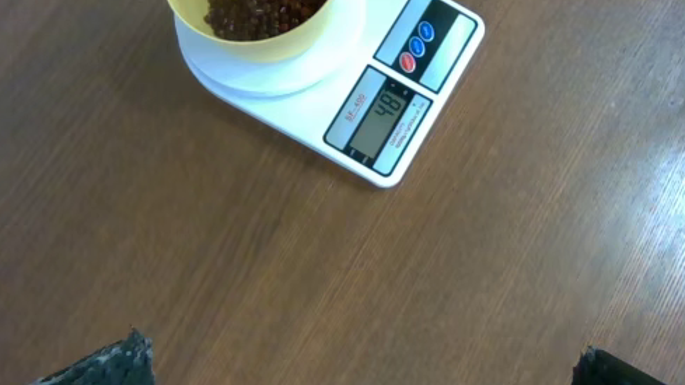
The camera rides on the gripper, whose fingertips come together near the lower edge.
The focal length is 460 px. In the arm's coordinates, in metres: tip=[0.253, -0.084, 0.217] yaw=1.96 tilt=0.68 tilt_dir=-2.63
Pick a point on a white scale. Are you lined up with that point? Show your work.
White scale: pixel (355, 97)
Where the gripper would land if lowered vertically: (397, 328)
Error right in the image ≈ -0.030 m
Error up in the image ≈ 0.164 m
Image right, in the arm's axes = (cos(yaw), sin(yaw)) = (cos(1.96), sin(1.96)) = (-0.379, 0.925)
Image up, in the arm's axes = (-sin(yaw), cos(yaw)) = (-0.925, -0.379)
Move = error right × image right + error up × image up = -0.030 × (-0.379, 0.925) + 0.164 × (-0.925, -0.379) = (-0.140, -0.090) m
Target = tip + move = (0.253, -0.084) + (-0.140, -0.090) = (0.113, -0.174) m
Distance to move = √((-0.140)² + (-0.090)²) = 0.166 m
Lined up (within 0.02 m)? 0.166 ≥ 0.02, so no
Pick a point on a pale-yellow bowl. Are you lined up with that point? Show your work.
Pale-yellow bowl: pixel (273, 49)
Where the gripper would land if lowered vertically: (397, 328)
Error right in the image ≈ -0.076 m
Error up in the image ≈ 0.174 m
Image right, in the arm's axes = (cos(yaw), sin(yaw)) = (cos(1.96), sin(1.96)) = (-0.379, 0.925)
Image up, in the arm's axes = (-sin(yaw), cos(yaw)) = (-0.925, -0.379)
Move = error right × image right + error up × image up = -0.076 × (-0.379, 0.925) + 0.174 × (-0.925, -0.379) = (-0.132, -0.136) m
Target = tip + move = (0.253, -0.084) + (-0.132, -0.136) = (0.121, -0.220) m
Distance to move = √((-0.132)² + (-0.136)²) = 0.190 m
Lined up (within 0.02 m)? 0.190 ≥ 0.02, so no
